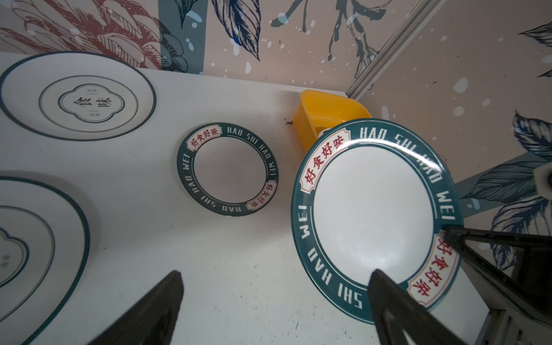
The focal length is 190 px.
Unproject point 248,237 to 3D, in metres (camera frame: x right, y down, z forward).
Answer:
(-0.042, 0.104, 0.311)

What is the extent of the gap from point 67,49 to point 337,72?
665 mm

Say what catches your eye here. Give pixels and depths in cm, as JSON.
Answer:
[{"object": "smaller green-rimmed plate", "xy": [227, 169], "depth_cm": 35.3}]

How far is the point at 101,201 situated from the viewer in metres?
0.254

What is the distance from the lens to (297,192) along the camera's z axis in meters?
0.176

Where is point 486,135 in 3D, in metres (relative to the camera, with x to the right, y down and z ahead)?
(0.524, -0.076, 0.480)

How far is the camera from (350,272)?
0.597 ft

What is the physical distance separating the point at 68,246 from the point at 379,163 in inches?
13.95

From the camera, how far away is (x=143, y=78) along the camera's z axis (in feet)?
1.172

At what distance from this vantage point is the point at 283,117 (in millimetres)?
505

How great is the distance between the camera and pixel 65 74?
12.20 inches

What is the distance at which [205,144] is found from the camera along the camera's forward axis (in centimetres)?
35.6

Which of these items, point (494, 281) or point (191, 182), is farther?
point (191, 182)

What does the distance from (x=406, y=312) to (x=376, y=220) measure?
0.142 meters

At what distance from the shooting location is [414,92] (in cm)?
60.0

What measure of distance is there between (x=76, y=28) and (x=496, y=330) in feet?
3.394

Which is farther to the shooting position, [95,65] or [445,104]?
[445,104]

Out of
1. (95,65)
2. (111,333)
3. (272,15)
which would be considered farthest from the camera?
(272,15)
